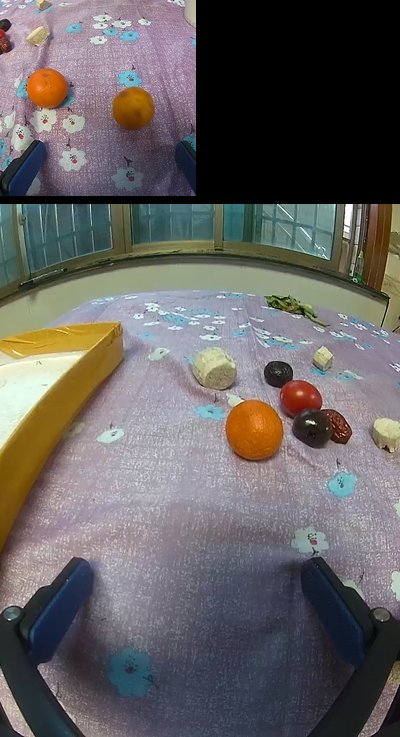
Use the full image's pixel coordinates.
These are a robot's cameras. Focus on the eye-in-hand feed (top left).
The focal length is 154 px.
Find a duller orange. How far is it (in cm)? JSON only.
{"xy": [133, 108], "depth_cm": 10.2}
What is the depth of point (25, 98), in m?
0.125
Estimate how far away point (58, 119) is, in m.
0.123
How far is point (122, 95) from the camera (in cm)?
10.9
